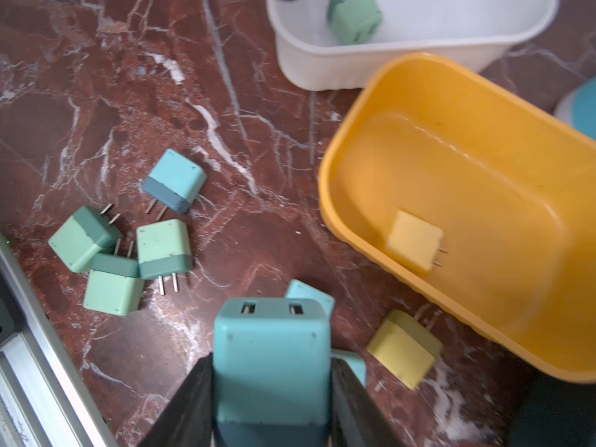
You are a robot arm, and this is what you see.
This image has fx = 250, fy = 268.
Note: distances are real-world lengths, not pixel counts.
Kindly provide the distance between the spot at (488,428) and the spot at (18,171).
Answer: about 51.3cm
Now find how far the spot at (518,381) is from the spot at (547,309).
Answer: about 6.7cm
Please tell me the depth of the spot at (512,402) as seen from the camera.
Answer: about 25.0cm
